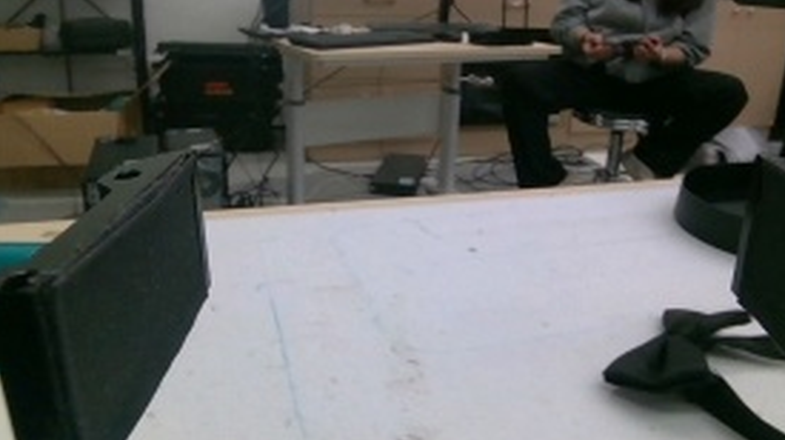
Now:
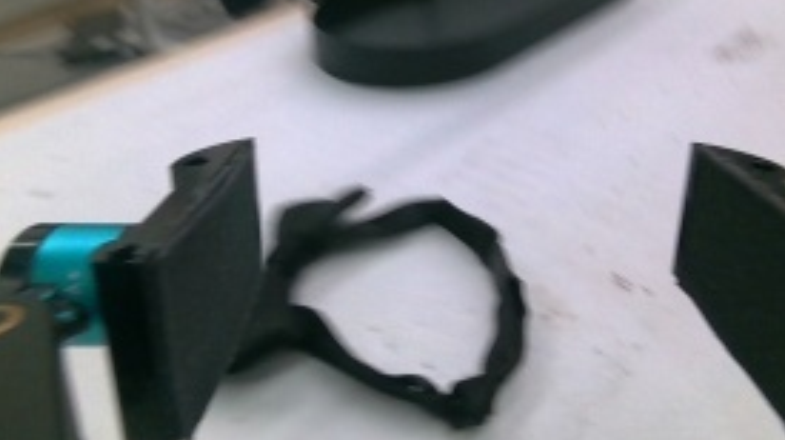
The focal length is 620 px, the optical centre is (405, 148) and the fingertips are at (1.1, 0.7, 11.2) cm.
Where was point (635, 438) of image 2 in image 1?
out of view
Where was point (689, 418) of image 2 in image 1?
out of view
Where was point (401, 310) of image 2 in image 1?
[779, 408]
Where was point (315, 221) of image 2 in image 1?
[702, 323]
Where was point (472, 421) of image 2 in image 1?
out of view
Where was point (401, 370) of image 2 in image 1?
out of view
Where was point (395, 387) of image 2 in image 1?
out of view
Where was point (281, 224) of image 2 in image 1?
[665, 318]
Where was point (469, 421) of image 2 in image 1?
out of view
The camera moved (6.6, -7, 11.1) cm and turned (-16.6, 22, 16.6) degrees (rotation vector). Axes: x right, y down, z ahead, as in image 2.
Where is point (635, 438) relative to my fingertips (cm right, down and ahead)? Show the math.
Same point in image 1: out of view, so can't triangulate
Depth ≈ 18.3 cm
Right of the camera = (x − centre x) × depth / focal length = (635 − 405) × 18.3 / 620 = 6.8 cm
Down from the camera = (y − centre y) × depth / focal length = (438 − 148) × 18.3 / 620 = 8.6 cm
Offset = (right, down, depth) − fingertips = (6.8, 8.6, 18.3) − (1.1, 0.7, 11.2) = (5.7, 7.9, 7.1) cm
Between the fingers? no
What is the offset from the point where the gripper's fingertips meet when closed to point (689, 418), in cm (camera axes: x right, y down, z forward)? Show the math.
Same point in image 1: out of view, so can't triangulate
Depth ≈ 18.7 cm
Right of the camera = (x − centre x) × depth / focal length = (689 − 405) × 18.7 / 620 = 8.6 cm
Down from the camera = (y − centre y) × depth / focal length = (418 − 148) × 18.7 / 620 = 8.1 cm
Offset = (right, down, depth) − fingertips = (8.6, 8.1, 18.7) − (1.1, 0.7, 11.2) = (7.5, 7.4, 7.5) cm
Between the fingers? no
